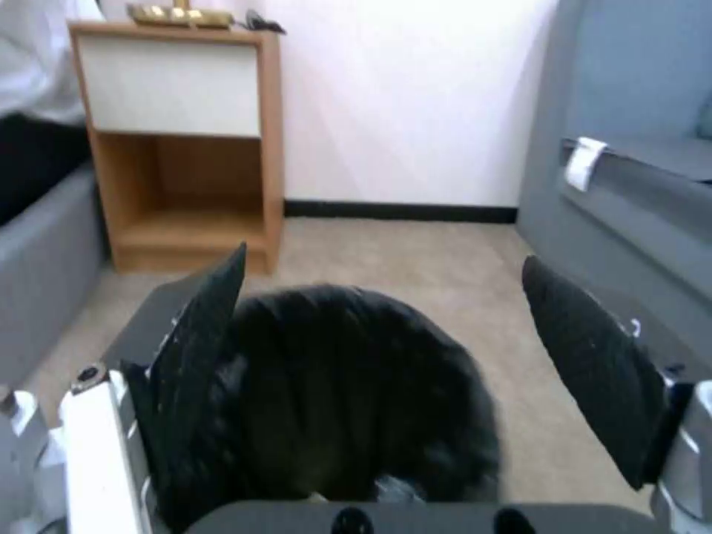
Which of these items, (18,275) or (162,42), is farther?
(162,42)

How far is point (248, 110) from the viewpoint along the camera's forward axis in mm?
816

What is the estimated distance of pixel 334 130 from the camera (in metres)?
1.169

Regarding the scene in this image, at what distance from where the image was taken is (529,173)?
119.7 centimetres

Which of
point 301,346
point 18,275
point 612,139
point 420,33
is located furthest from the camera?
point 420,33

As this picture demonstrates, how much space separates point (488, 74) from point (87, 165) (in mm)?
1143

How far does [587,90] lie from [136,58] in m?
1.158

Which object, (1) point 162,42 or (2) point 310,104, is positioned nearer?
(1) point 162,42

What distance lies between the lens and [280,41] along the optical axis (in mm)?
1054

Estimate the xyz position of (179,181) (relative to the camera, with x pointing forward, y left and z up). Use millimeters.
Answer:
(1161, 571, 207)

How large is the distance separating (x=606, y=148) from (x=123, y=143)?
117.6 centimetres

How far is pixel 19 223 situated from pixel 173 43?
0.387 m

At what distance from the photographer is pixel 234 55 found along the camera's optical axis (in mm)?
773

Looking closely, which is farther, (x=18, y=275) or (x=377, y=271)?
(x=377, y=271)

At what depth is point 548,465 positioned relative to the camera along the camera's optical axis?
0.584 metres

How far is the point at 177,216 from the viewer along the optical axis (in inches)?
40.74

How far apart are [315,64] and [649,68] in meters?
0.951

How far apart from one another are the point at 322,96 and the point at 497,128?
579mm

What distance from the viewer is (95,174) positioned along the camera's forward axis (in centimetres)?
87.4

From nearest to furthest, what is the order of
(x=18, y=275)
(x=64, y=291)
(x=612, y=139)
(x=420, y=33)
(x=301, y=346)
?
(x=301, y=346)
(x=18, y=275)
(x=64, y=291)
(x=612, y=139)
(x=420, y=33)

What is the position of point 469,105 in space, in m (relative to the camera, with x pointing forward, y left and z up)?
(1.170, -0.367, 0.392)

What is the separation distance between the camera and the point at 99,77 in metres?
0.768

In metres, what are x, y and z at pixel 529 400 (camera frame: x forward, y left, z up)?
(0.686, -0.330, -0.190)
